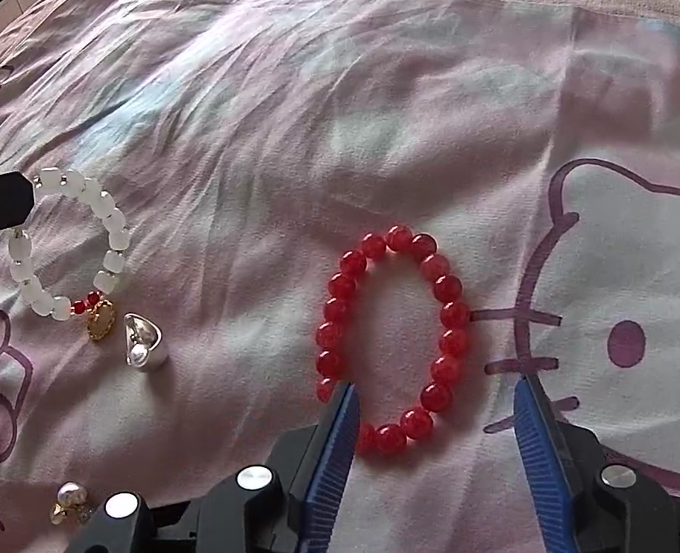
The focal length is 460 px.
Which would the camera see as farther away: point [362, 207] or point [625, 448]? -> point [362, 207]
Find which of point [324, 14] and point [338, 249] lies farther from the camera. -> point [324, 14]
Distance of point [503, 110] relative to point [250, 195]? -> roughly 11.7 cm
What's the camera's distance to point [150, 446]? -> roughly 15.5 cm
